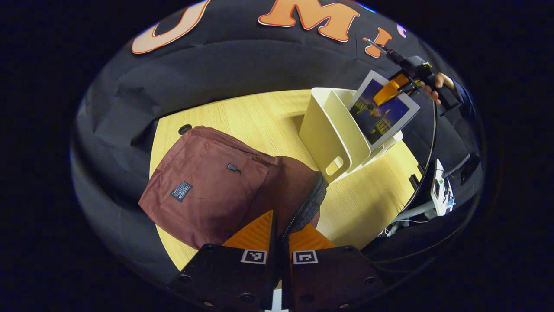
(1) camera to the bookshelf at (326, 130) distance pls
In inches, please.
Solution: Looks like 12.3 inches.
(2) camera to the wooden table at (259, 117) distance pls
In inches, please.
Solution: Looks like 18.7 inches.
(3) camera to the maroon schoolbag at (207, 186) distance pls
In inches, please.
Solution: Looks like 10.4 inches.
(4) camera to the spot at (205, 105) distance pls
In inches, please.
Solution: Looks like 18.4 inches.
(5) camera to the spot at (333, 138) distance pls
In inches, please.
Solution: Looks like 11.9 inches.
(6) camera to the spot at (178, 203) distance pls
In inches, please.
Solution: Looks like 8.9 inches.
